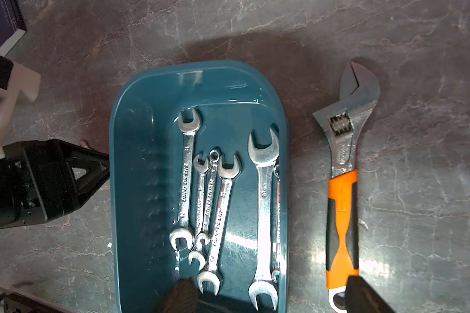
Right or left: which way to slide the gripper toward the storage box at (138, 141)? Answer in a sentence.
Relative to the gripper, the storage box at (138, 141) is on the left.
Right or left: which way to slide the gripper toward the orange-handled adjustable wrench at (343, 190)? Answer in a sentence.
Relative to the gripper, the orange-handled adjustable wrench at (343, 190) is on the right.
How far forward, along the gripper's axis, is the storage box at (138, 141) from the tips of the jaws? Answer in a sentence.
Only counting the approach direction, the storage box at (138, 141) is forward of the fingertip plane by 14.8 cm.
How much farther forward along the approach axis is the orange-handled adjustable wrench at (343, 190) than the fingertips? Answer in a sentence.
The approach depth from the fingertips to the orange-handled adjustable wrench at (343, 190) is about 9.9 cm.
